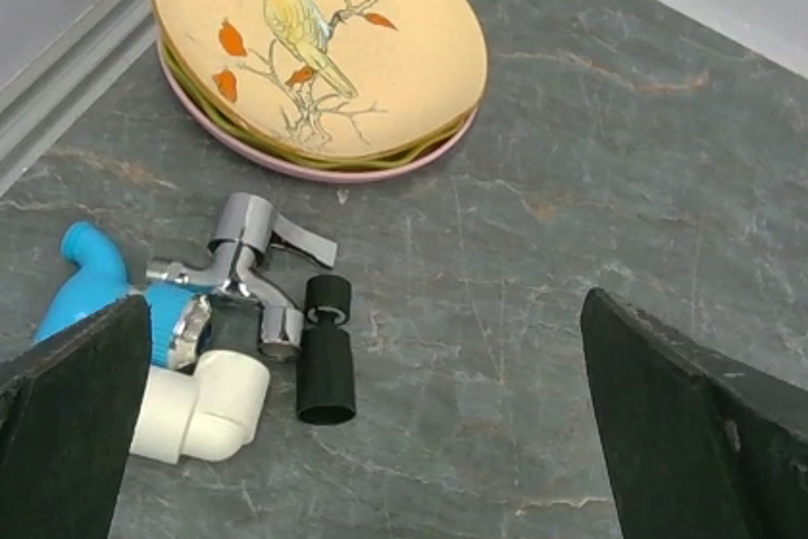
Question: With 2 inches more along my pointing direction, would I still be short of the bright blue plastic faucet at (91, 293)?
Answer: Yes

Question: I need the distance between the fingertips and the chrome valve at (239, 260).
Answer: Approximately 8.9 inches

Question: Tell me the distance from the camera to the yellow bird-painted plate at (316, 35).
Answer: Approximately 17.8 inches

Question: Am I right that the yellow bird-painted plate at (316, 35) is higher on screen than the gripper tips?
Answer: Yes

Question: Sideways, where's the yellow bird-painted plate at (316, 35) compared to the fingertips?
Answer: 1.3 inches to the left

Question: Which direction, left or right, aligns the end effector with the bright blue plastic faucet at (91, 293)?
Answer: Left

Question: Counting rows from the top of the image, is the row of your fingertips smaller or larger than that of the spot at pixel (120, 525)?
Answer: Smaller

